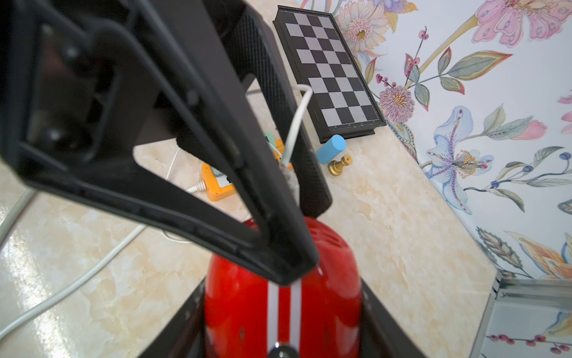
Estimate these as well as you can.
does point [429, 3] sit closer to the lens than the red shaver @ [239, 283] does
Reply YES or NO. NO.
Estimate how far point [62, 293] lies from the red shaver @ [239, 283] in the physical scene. 28.6 cm.
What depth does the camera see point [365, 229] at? 40.6 cm.
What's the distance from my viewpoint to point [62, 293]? 22.5 cm.
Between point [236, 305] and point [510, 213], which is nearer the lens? Point [236, 305].
